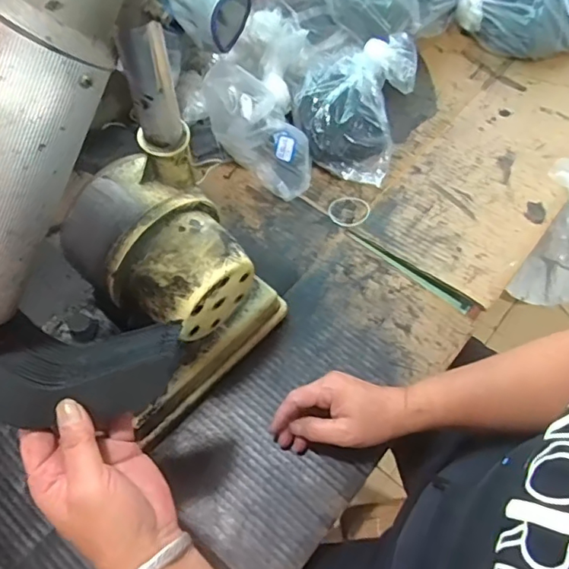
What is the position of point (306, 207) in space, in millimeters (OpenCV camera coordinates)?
(28, -100, 696)

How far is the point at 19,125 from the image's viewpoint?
25.3 cm

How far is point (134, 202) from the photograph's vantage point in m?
0.434

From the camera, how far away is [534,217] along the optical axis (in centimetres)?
67.9

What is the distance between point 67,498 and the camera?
0.324m

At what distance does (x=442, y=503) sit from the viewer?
45.0 centimetres

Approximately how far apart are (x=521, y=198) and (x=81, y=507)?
2.047 feet

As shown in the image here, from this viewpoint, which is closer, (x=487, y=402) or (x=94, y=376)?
(x=94, y=376)

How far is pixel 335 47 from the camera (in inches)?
31.80

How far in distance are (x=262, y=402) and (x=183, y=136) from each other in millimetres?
291

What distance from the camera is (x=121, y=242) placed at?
42.4 centimetres

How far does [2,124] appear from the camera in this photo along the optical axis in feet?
0.822

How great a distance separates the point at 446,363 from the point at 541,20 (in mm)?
557

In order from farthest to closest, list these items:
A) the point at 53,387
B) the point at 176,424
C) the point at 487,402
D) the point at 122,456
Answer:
the point at 176,424 > the point at 487,402 > the point at 122,456 > the point at 53,387

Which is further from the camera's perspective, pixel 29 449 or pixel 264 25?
pixel 264 25

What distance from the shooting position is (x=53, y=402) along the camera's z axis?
34.0cm

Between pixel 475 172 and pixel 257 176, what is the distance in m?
0.294

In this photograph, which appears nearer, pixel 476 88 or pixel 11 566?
pixel 11 566

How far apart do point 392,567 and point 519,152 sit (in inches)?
22.04

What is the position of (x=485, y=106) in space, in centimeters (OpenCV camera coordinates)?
(30.1, -26.6, 80.2)

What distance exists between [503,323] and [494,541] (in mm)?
1171

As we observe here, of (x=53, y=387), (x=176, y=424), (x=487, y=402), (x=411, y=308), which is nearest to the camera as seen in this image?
(x=53, y=387)

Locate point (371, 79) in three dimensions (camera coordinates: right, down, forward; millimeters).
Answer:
(118, -277, 725)
